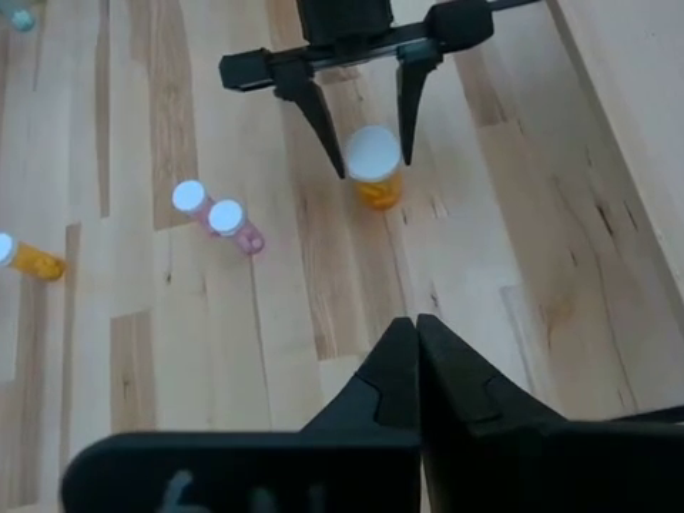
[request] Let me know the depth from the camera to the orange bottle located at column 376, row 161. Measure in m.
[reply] 0.346
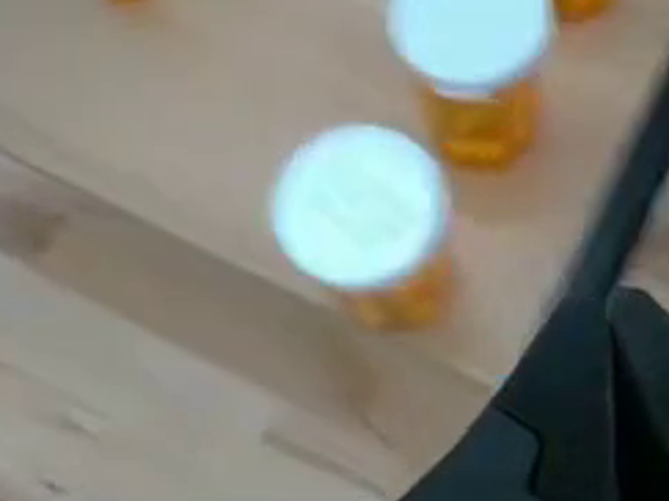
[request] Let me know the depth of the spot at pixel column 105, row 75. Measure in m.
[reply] 0.345
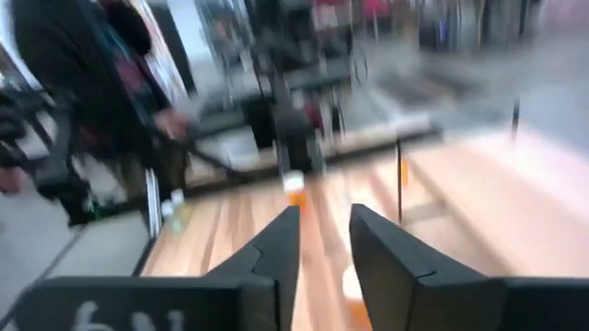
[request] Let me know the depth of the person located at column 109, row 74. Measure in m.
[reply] 0.693
